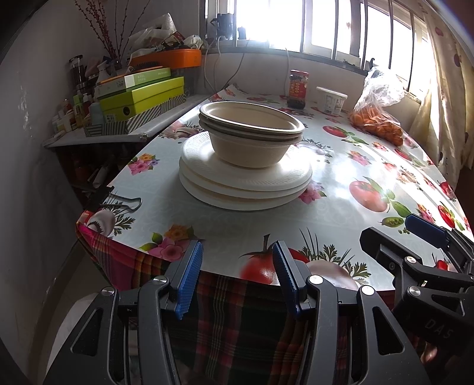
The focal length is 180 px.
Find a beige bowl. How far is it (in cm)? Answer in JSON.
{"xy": [239, 151], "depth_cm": 19.1}
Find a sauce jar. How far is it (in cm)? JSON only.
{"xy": [298, 78], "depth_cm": 47.0}
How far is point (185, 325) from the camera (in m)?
0.137
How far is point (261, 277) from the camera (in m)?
0.133
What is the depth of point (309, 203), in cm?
20.2
